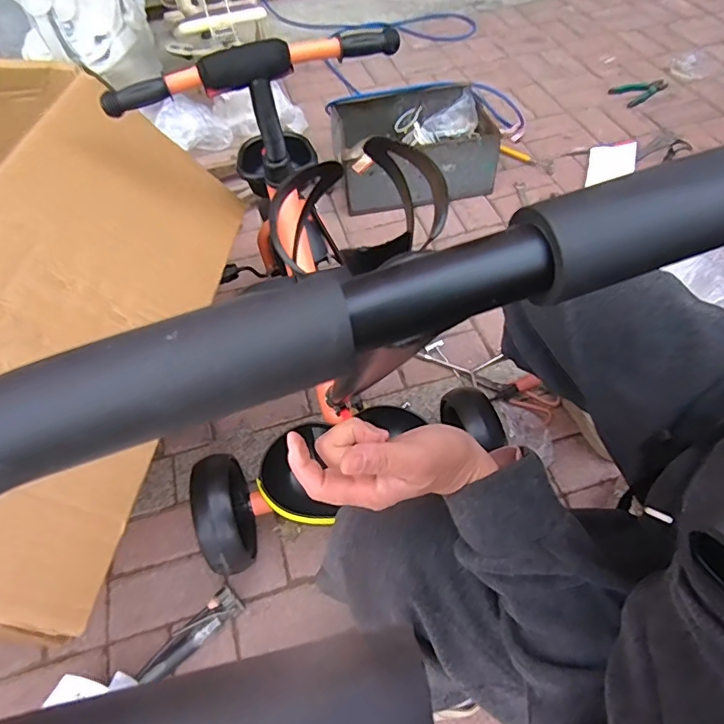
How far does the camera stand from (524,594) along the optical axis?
1.126ft

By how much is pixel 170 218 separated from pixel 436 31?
158.2cm

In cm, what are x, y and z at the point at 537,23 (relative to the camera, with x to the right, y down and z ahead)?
(62.8, -120.6, 179.1)

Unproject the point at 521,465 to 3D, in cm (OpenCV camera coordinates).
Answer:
(11.7, 7.6, 36.8)

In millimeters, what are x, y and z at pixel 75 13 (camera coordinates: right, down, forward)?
(-743, -904, 1302)

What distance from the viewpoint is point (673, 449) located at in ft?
1.628

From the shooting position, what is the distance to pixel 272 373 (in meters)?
0.115

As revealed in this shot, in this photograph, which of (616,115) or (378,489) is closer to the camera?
(378,489)

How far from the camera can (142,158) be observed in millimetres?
705

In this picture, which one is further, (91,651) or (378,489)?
(91,651)

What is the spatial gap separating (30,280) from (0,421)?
557 mm

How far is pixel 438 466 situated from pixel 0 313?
0.492 metres

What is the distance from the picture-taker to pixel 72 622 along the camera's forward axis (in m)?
0.488

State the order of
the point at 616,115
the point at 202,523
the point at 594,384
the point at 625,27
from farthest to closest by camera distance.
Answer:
1. the point at 625,27
2. the point at 616,115
3. the point at 202,523
4. the point at 594,384

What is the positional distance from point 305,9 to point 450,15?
59.3cm

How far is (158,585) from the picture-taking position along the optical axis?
0.854 m

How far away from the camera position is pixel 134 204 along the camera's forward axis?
2.254 ft

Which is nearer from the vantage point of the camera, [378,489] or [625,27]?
[378,489]

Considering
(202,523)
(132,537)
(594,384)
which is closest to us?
(594,384)

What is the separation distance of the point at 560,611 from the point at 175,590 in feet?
2.328

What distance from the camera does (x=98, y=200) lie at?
0.649 meters

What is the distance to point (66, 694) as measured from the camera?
67.9 centimetres

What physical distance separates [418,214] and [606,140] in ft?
1.967
